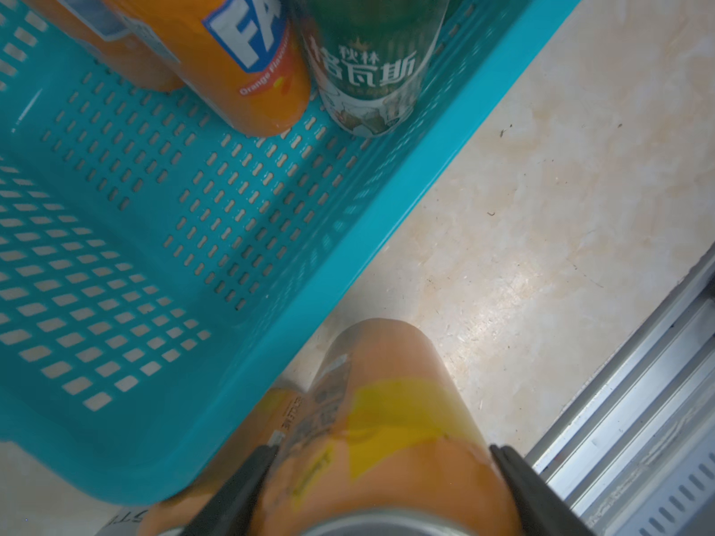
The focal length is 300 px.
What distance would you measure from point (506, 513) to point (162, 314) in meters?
0.197

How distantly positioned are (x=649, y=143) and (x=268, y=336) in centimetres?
27.7

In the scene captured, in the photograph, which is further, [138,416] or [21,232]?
[21,232]

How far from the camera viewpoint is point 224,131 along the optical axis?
20.6 centimetres

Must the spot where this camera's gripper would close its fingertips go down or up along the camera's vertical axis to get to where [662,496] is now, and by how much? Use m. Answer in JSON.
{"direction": "down", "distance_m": 0.113}

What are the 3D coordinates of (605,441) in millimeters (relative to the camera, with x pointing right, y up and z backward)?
(193, -126, -217)

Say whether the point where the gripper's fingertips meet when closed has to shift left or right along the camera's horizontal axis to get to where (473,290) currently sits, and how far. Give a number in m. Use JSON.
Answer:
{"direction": "right", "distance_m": 0.079}

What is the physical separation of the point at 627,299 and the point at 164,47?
0.302 m

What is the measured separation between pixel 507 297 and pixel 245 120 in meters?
0.200

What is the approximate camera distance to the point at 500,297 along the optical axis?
0.212 m

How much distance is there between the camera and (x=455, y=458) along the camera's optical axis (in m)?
0.059

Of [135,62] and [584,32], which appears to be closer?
[135,62]

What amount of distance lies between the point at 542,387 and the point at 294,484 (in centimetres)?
22.2

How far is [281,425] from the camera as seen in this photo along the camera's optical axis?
168 millimetres

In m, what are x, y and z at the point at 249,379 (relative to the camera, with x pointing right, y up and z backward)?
(-0.039, -0.038, -0.109)

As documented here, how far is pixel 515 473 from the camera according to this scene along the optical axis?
72 mm

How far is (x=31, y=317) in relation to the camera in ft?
0.467

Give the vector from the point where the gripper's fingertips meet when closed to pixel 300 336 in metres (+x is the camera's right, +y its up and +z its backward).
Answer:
(-0.026, 0.031, -0.015)

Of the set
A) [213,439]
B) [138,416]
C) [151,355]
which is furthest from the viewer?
[151,355]

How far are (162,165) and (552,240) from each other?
0.271m

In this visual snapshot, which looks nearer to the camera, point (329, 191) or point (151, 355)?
point (151, 355)

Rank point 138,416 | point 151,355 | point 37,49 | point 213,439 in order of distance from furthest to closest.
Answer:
1. point 37,49
2. point 151,355
3. point 138,416
4. point 213,439

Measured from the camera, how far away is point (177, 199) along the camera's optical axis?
20.9 cm

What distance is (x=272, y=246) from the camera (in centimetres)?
21.0

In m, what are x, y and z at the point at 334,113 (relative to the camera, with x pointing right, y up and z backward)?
(-0.012, 0.083, -0.178)

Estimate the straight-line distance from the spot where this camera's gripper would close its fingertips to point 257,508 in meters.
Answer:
0.037

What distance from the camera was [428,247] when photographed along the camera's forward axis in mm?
211
